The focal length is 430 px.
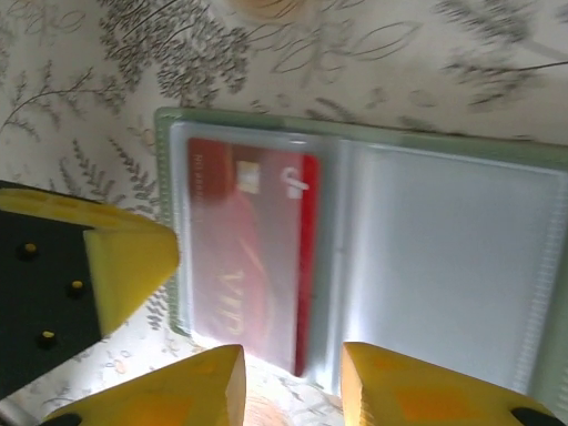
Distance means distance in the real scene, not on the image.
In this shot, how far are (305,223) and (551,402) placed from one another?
8.7cm

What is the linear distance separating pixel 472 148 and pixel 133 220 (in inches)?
4.59

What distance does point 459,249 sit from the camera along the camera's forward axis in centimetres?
12.4

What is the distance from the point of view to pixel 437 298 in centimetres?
13.1

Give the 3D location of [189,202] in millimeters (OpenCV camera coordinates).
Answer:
(-37, -4, 170)

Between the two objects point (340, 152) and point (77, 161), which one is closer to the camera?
point (340, 152)

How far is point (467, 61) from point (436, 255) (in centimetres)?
5.5

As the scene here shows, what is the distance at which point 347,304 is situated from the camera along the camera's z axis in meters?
0.149

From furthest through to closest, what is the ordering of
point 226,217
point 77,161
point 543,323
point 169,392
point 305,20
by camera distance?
1. point 77,161
2. point 226,217
3. point 305,20
4. point 543,323
5. point 169,392

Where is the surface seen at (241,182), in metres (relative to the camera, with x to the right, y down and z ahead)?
(-0.015, -0.011, 0.153)

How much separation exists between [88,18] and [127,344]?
6.68 inches

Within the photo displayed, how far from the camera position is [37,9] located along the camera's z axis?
208 millimetres

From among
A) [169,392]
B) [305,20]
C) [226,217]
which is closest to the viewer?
[169,392]

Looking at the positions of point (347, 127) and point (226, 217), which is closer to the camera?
point (347, 127)

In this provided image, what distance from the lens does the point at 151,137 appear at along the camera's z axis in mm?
189

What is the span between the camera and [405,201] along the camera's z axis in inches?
5.08

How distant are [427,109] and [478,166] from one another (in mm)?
23

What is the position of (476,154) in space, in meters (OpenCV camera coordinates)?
(0.052, -0.016, 0.116)

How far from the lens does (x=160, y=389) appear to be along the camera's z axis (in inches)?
2.83

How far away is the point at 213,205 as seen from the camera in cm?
16.3

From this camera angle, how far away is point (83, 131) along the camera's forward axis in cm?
21.4

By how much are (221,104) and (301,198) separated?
5.2 cm
